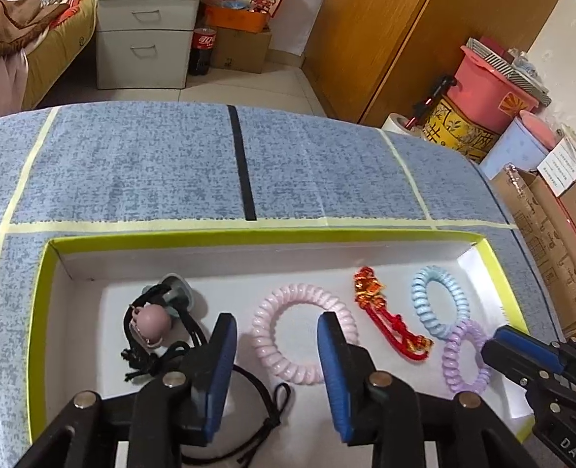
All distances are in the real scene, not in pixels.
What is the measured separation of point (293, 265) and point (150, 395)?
0.105m

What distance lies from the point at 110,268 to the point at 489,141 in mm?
1160

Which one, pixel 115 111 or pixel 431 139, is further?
pixel 431 139

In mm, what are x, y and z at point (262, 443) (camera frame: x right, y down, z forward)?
(-10, 91, 109)

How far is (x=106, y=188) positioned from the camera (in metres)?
0.159

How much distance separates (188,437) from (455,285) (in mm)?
198

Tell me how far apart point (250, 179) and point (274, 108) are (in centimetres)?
113.1

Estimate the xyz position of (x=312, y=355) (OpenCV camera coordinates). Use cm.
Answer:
(1.3, 6.0, 14.1)

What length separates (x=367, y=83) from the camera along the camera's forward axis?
3.106 feet

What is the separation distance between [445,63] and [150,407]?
113.4 cm

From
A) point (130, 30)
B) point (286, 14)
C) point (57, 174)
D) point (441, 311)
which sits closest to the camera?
point (57, 174)

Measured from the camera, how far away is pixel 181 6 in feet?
2.647

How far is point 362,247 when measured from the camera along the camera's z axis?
16.7cm

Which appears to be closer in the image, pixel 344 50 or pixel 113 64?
pixel 113 64

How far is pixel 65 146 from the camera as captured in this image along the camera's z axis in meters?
0.166

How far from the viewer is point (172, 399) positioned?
0.217ft

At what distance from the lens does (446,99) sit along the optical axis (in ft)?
2.876

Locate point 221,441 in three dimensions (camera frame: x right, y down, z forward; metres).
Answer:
(-0.027, 0.088, 0.104)

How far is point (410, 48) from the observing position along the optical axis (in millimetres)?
776

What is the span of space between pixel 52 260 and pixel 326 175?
187 mm

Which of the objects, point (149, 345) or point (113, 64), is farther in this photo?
point (113, 64)

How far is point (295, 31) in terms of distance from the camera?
1.390 meters

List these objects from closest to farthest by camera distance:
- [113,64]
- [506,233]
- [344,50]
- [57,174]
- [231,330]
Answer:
[231,330] < [57,174] < [506,233] < [113,64] < [344,50]
